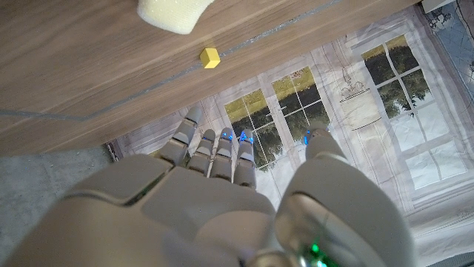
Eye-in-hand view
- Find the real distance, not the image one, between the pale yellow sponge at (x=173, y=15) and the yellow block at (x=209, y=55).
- about 15.2 centimetres
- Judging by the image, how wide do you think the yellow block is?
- about 3.8 centimetres
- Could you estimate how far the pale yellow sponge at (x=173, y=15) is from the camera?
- about 16.8 centimetres
